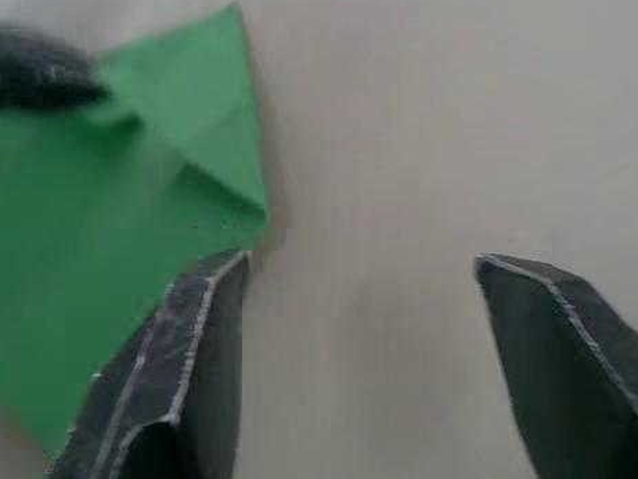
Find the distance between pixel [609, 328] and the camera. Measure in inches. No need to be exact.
about 3 in
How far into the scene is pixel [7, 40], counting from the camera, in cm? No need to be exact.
about 19 cm
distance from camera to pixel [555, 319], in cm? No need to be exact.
about 7 cm
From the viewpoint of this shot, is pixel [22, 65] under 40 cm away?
yes
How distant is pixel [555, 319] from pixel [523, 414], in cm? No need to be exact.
about 2 cm
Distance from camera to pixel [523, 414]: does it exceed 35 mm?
yes
